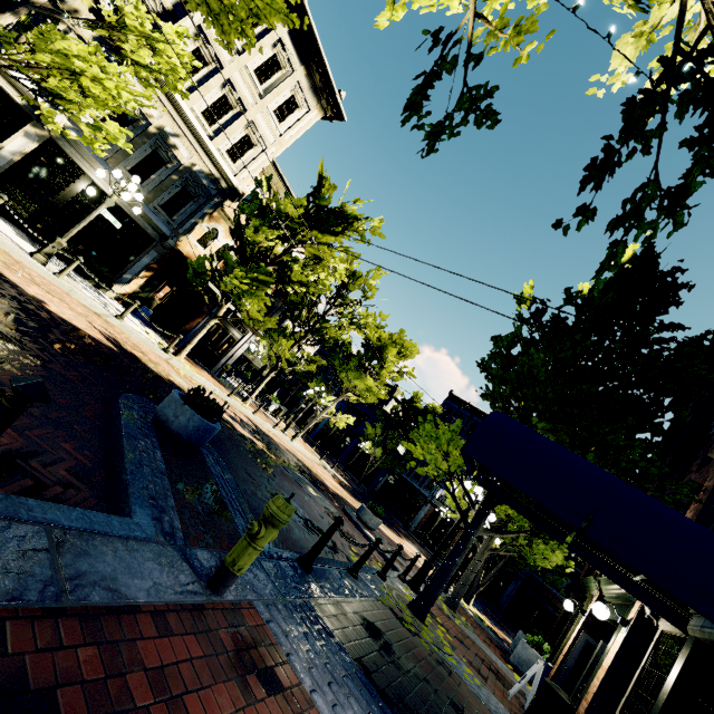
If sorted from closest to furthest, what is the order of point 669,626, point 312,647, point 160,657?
point 160,657 → point 312,647 → point 669,626

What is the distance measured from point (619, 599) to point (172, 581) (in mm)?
11381

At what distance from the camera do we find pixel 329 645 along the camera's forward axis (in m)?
3.89

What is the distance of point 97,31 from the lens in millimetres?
8031

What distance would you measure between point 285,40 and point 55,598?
65.5 ft

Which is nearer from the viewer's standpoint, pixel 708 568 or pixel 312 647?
pixel 312 647

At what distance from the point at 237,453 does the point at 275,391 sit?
45.5 meters

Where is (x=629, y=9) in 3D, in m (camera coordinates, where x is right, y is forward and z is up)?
(3.02, 3.95, 3.85)

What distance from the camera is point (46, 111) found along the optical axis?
8.52 metres

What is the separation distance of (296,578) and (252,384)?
68.6ft

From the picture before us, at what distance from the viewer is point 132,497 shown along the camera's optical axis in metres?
3.46

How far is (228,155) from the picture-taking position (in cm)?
1586

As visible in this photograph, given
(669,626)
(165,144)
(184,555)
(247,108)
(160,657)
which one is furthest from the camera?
(247,108)

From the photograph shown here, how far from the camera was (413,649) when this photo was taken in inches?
233

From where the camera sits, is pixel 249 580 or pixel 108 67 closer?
pixel 249 580

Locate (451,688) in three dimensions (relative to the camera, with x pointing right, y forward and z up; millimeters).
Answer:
(1497, 5668, -5269)

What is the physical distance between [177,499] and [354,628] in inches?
116

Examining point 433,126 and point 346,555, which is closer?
point 433,126

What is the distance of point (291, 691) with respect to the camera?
9.45 ft

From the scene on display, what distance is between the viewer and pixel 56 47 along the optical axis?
7383 millimetres

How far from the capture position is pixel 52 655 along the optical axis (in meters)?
1.80

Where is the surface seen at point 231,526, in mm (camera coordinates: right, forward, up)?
(-1649, 4691, -2221)

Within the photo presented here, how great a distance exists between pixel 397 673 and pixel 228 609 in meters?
2.93
